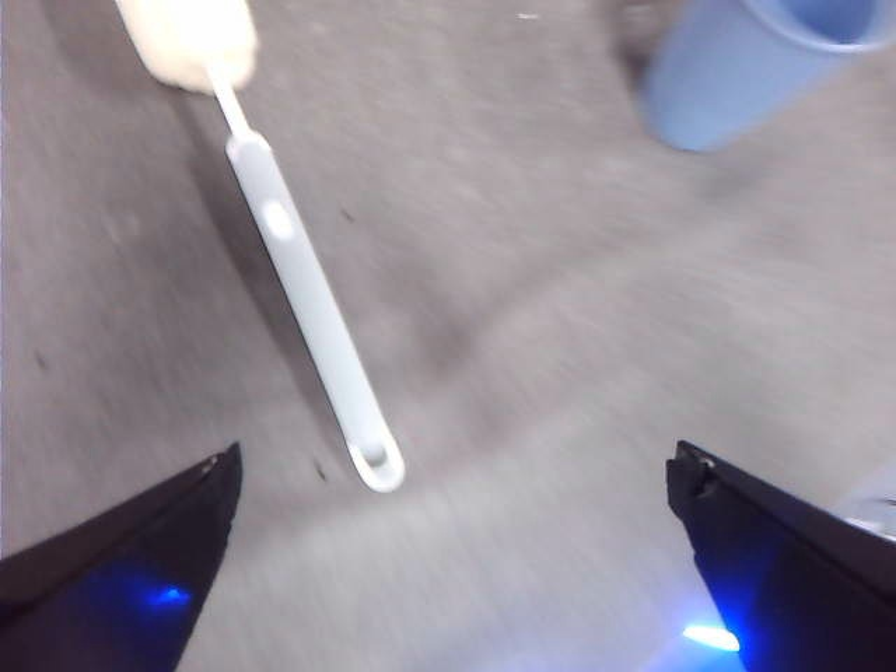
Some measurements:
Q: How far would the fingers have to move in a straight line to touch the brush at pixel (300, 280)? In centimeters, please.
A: Around 17.6 cm.
